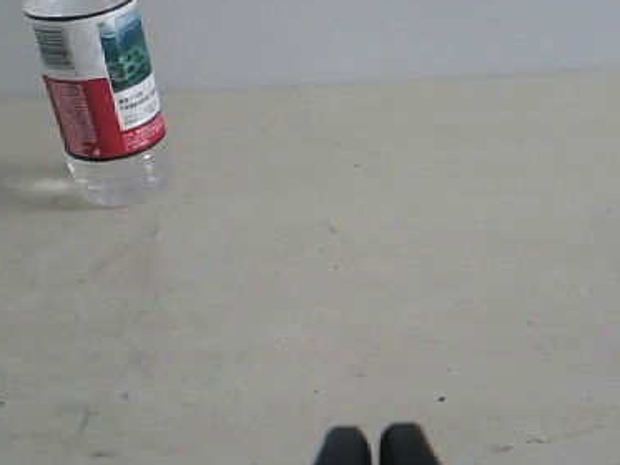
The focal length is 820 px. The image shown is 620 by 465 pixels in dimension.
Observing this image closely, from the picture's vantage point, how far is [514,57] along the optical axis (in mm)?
661

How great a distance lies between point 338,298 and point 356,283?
0.053 feet

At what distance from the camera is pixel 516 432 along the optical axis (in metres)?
0.35

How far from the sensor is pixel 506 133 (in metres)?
0.59

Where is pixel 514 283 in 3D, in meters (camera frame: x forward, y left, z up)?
(0.440, -0.112, -0.028)

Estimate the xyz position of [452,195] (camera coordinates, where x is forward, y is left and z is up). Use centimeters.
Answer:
(52.4, -9.2, 2.4)

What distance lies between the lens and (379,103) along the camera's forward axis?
65.2cm

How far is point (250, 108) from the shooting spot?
66.3 cm

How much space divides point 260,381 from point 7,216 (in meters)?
0.24

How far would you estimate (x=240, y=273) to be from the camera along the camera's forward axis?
473 mm

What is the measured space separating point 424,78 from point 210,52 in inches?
6.89

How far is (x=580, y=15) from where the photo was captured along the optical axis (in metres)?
0.64

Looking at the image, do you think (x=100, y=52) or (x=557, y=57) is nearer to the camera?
(x=100, y=52)

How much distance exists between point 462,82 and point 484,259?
0.26 m

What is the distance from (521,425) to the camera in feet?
1.16

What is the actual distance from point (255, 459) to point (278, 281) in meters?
0.13

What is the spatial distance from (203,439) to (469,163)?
0.929 feet

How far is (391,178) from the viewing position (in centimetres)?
55.0

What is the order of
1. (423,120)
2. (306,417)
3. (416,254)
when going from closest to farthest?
1. (306,417)
2. (416,254)
3. (423,120)

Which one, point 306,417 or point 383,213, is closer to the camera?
point 306,417

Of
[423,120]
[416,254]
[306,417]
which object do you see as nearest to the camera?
[306,417]

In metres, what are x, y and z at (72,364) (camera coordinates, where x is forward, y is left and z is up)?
(0.421, 0.118, -0.066)

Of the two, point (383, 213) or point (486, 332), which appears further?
point (383, 213)
